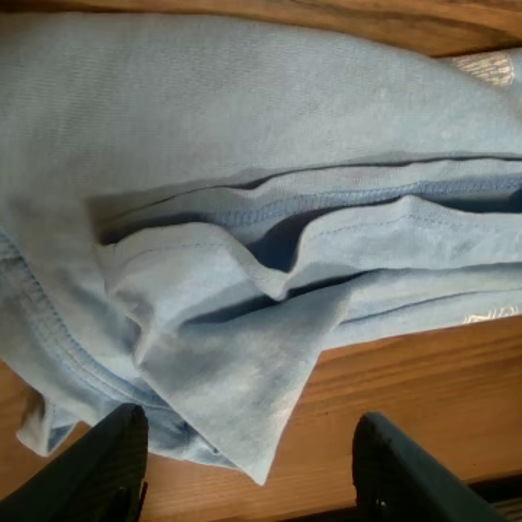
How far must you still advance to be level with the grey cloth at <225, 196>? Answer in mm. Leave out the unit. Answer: 78
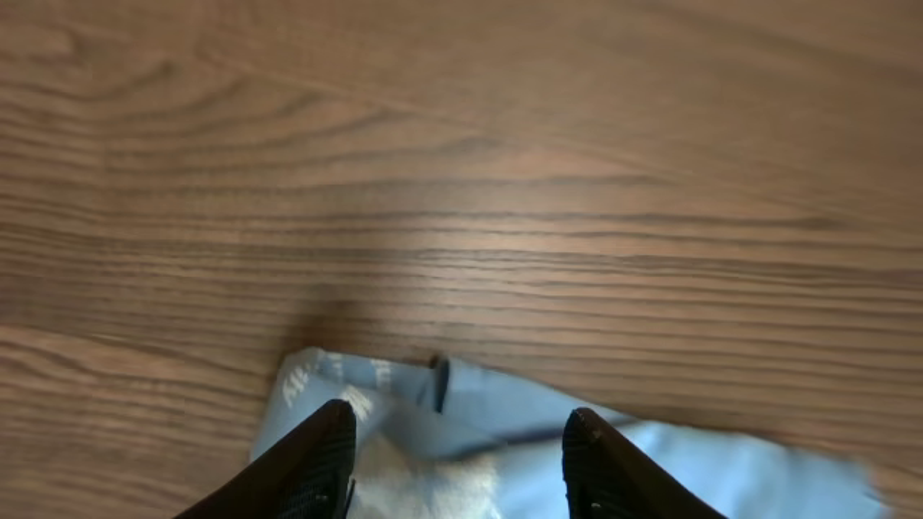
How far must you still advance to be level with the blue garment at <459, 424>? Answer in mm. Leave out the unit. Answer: 83
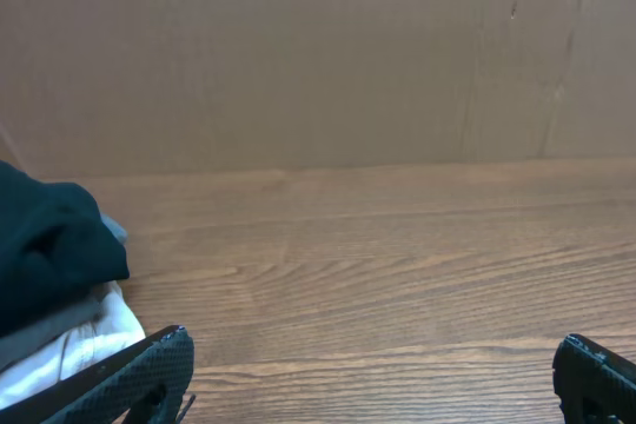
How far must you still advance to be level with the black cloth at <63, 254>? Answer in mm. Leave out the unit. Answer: 130
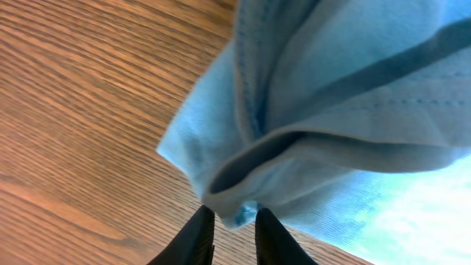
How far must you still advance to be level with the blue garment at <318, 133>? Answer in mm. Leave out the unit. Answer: 13
